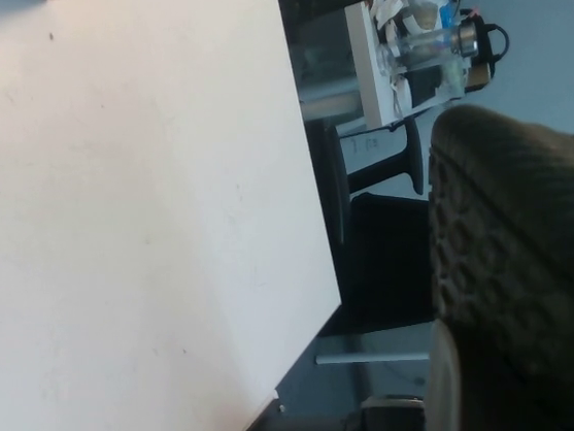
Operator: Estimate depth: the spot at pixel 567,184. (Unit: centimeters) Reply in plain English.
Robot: Its depth is about 8.5 centimeters.
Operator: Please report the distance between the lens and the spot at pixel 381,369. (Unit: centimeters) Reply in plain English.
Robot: Somewhere near 280.2 centimeters.
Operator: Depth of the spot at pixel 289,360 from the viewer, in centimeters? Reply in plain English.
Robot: 63.4 centimeters, roughly.
